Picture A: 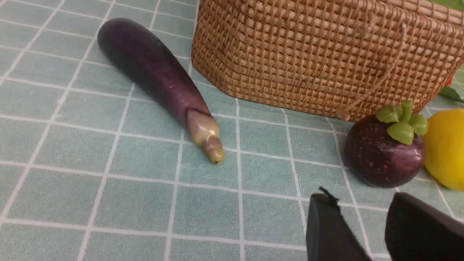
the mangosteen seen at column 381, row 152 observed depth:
26.8 centimeters
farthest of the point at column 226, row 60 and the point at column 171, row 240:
the point at column 226, row 60
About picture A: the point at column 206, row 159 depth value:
27.2 centimeters
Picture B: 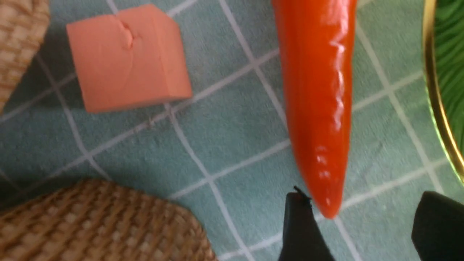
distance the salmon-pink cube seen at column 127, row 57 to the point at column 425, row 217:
12.5 centimeters
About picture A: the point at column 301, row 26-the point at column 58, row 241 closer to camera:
the point at column 58, row 241
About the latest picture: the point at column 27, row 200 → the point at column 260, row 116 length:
14.3 centimeters
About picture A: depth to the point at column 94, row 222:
20.9 centimeters
